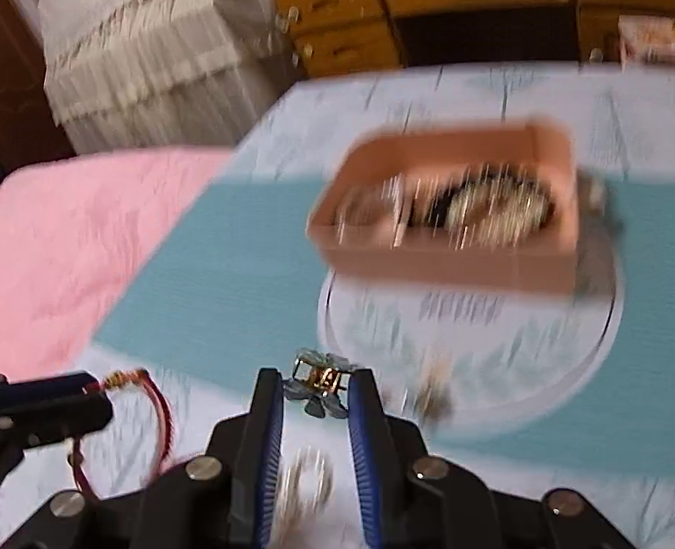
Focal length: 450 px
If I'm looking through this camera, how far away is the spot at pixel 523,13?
I'd estimate 100.9cm.
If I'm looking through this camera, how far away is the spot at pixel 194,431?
I'd estimate 27.8cm.
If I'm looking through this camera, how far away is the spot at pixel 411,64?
I'd estimate 118.2cm.
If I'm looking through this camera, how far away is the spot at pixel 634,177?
I'd estimate 29.0cm.
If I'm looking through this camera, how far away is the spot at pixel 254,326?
I'd estimate 32.5cm.
